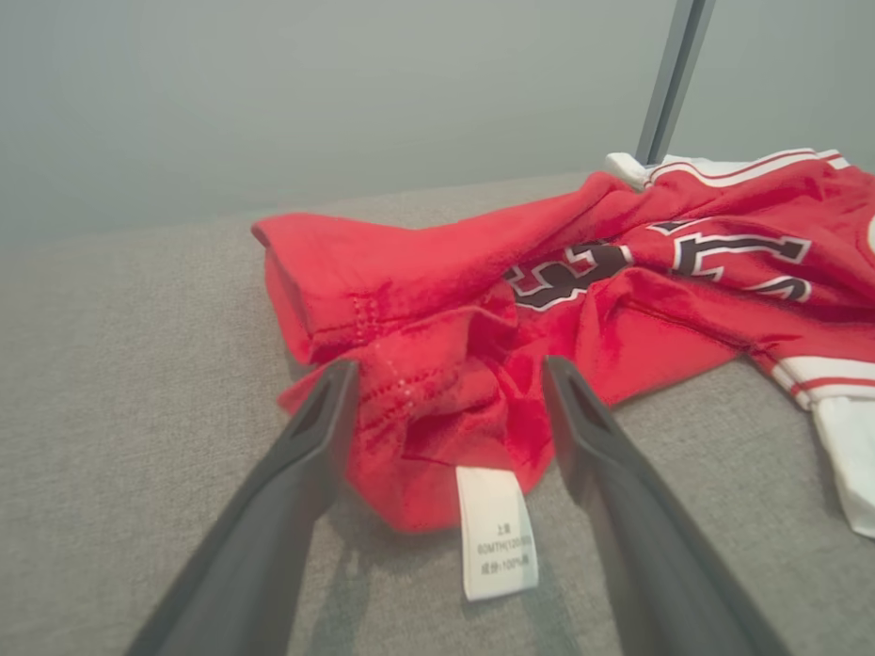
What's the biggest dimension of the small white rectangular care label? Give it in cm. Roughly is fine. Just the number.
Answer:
3
